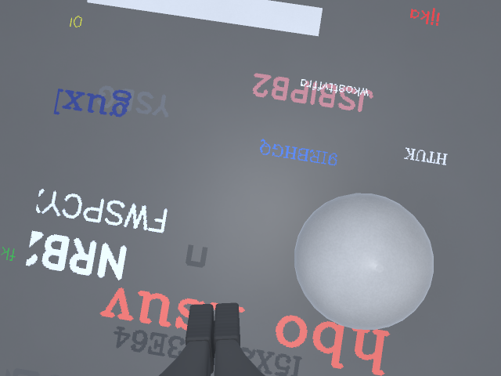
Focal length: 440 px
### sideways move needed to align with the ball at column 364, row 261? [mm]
53 to the right

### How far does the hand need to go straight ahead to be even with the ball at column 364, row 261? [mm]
25

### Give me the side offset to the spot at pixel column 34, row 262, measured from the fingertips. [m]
0.094 to the left

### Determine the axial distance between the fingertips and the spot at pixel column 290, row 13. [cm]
13.1

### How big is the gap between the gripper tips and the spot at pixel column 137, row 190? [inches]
4.0

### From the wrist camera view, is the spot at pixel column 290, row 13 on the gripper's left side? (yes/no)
No.

